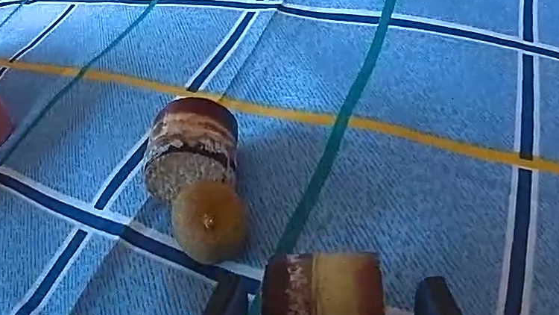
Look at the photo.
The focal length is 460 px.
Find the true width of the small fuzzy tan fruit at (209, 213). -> 2.4 cm
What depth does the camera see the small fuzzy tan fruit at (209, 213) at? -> 13.9 cm
